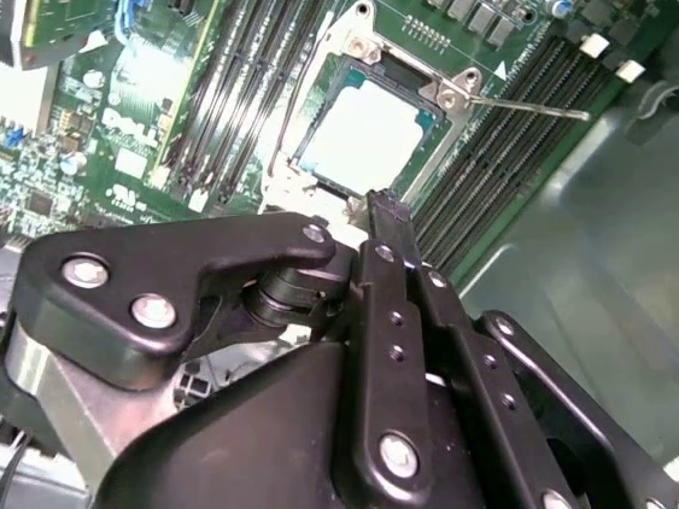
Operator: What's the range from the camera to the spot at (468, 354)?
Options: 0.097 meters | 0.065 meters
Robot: 0.097 meters
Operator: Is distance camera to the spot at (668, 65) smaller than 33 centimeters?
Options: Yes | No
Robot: Yes
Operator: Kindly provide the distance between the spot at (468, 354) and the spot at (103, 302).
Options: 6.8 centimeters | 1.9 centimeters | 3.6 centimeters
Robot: 6.8 centimeters
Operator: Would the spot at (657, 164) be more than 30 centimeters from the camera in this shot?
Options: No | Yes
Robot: No
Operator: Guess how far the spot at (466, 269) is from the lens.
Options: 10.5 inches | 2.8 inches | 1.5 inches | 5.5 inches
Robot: 10.5 inches
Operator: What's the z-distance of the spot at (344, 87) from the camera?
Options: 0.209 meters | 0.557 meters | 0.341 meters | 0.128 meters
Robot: 0.209 meters
